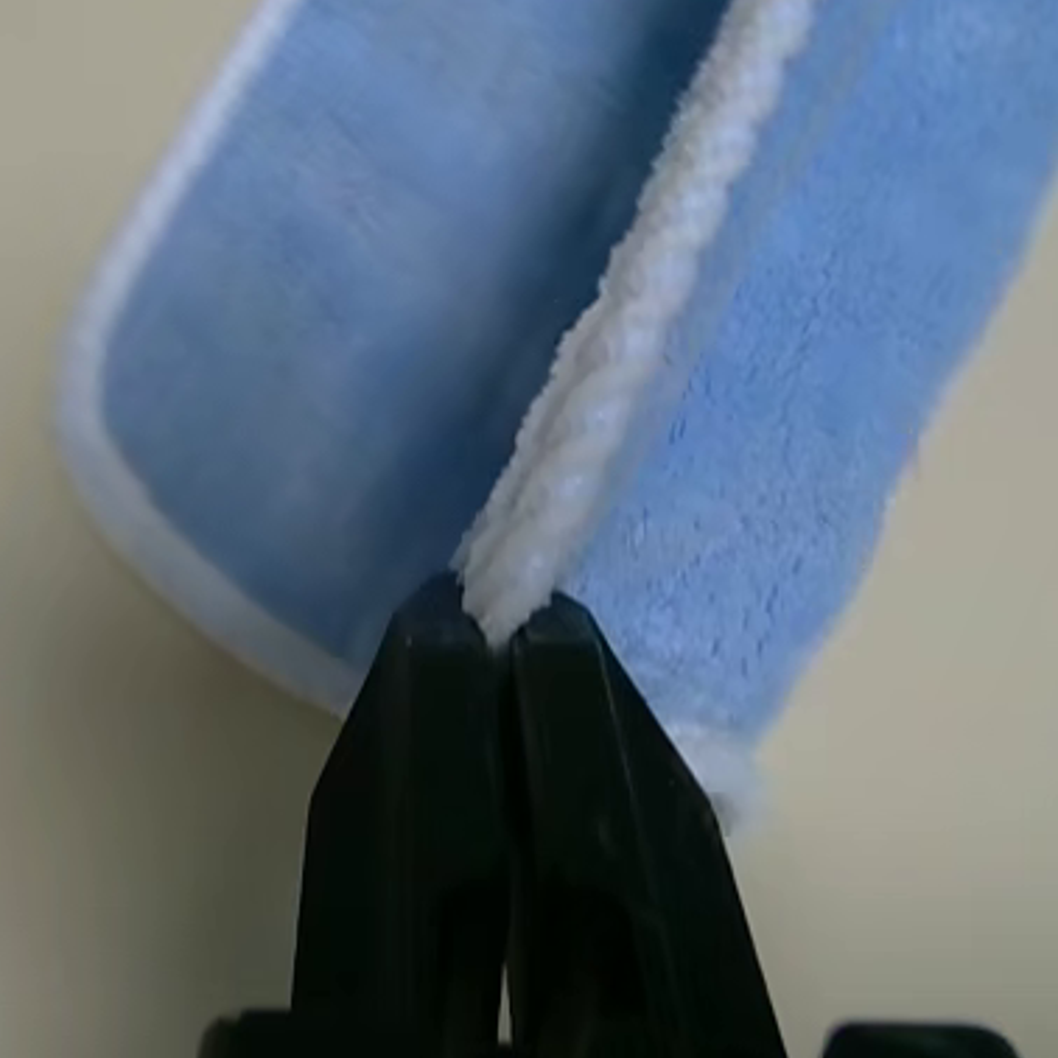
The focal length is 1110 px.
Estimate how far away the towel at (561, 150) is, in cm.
18.3
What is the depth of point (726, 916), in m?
0.073
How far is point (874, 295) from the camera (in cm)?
16.1
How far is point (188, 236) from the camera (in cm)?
18.9
